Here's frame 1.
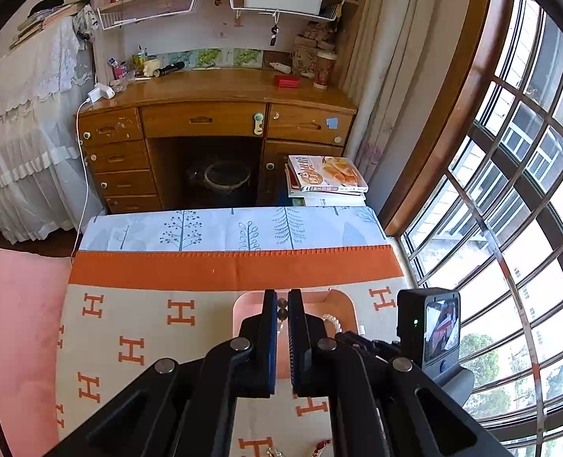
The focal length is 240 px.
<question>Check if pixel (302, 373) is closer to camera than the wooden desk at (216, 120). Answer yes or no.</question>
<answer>yes</answer>
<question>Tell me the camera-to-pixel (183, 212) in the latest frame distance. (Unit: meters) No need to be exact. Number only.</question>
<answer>0.47</answer>
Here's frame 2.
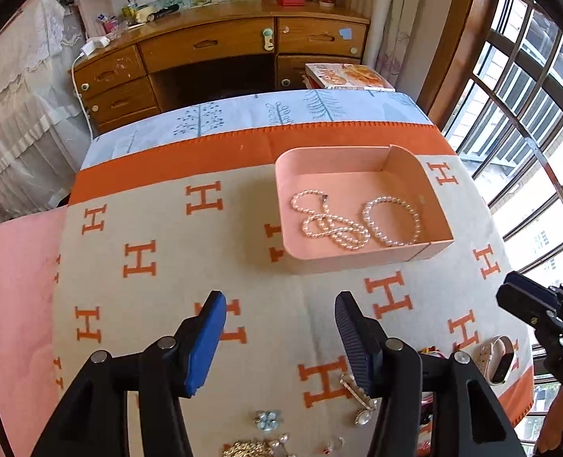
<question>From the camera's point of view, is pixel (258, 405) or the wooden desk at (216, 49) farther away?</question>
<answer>wooden desk at (216, 49)</answer>
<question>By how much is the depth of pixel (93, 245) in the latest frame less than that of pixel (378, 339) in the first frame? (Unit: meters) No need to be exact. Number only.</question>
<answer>0.10</answer>
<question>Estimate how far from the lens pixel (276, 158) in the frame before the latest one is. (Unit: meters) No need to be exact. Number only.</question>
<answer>0.97</answer>
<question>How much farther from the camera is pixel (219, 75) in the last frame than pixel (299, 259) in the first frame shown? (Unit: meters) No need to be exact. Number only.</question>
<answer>0.48</answer>
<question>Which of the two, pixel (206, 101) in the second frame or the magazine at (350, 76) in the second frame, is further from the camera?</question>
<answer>pixel (206, 101) in the second frame</answer>
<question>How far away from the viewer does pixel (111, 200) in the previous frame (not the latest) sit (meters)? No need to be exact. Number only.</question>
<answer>1.03</answer>
